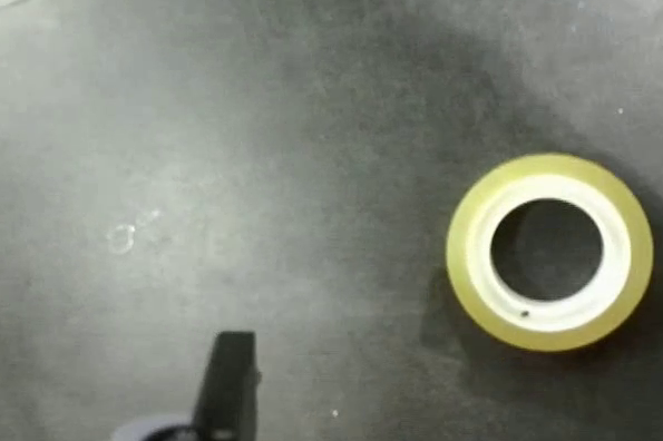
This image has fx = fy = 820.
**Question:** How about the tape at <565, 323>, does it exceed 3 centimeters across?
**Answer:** yes

